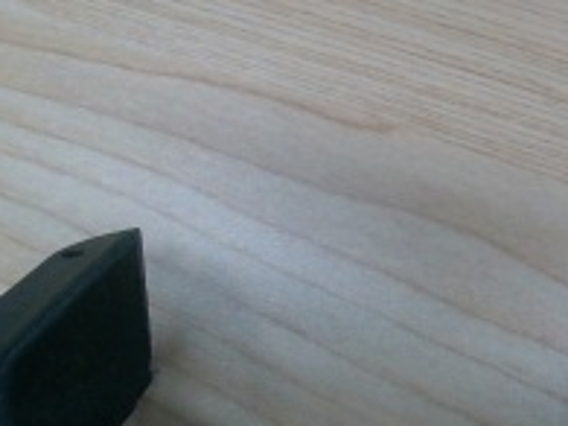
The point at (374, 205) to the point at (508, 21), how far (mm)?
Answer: Roughly 54 millimetres
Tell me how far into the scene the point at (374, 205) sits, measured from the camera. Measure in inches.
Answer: Roughly 4.4 inches
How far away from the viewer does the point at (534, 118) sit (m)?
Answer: Roughly 0.119 metres
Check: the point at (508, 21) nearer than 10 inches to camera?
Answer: Yes
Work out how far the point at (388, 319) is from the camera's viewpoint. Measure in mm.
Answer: Roughly 102 millimetres
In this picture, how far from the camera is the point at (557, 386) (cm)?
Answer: Roughly 9.4 centimetres
